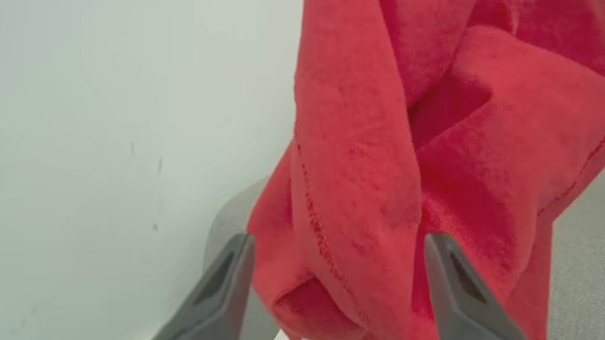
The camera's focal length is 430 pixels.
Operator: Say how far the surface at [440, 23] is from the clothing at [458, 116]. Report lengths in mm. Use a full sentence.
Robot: The actual distance between the surface at [440, 23] and the clothing at [458, 116] is close to 35 millimetres.
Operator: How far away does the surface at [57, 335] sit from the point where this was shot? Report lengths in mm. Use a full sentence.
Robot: The distance between the lens and the surface at [57, 335] is 586 millimetres.
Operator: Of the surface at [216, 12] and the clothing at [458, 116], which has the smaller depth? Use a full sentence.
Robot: Comparing the surface at [216, 12] and the clothing at [458, 116], the smaller distance from the camera belongs to the clothing at [458, 116].
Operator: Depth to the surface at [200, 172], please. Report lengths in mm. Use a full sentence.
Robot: As far as I can tell, the surface at [200, 172] is 708 millimetres from the camera.
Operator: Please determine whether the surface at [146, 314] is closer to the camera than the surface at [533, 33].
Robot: no
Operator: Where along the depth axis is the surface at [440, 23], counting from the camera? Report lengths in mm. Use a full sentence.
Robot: The surface at [440, 23] lies at roughly 139 millimetres from the camera.
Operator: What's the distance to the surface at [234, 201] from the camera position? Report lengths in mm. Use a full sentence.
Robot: The image puts the surface at [234, 201] at a depth of 565 millimetres.
